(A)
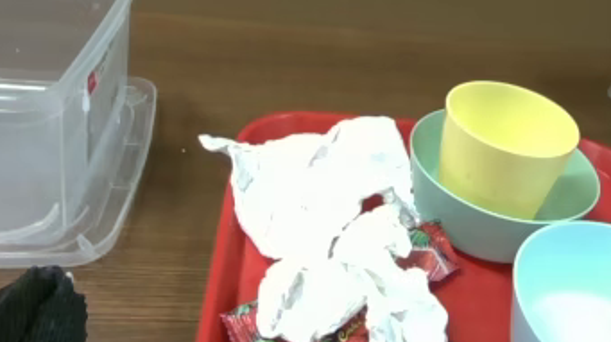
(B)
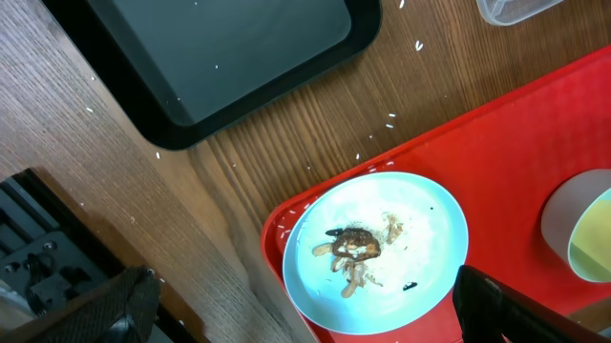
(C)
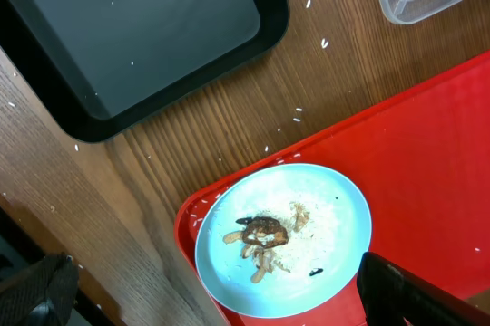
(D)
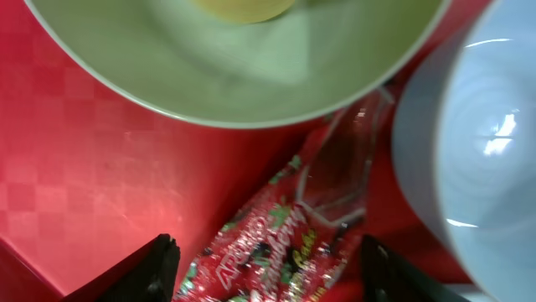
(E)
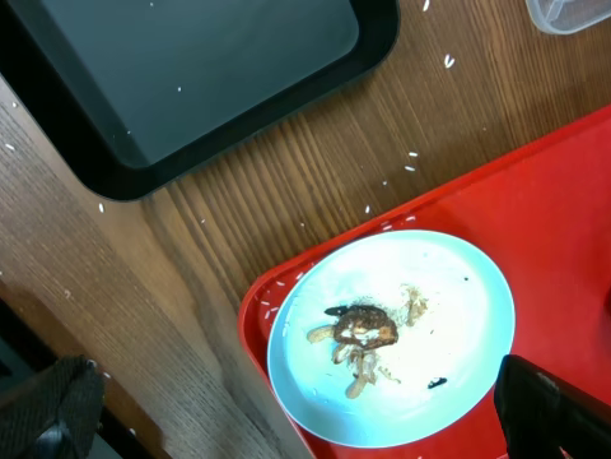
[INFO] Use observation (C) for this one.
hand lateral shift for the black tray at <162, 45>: Left 45 millimeters
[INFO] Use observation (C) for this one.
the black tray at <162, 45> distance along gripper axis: 189 millimeters
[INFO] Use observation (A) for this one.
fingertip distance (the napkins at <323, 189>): 274 millimeters
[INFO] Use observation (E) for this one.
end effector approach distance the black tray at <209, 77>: 187 millimeters
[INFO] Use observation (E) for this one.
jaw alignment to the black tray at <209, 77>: Left 52 millimeters / up 46 millimeters
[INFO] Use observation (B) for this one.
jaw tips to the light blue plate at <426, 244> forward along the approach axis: 182 millimeters
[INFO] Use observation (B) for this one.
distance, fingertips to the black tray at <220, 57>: 204 millimeters
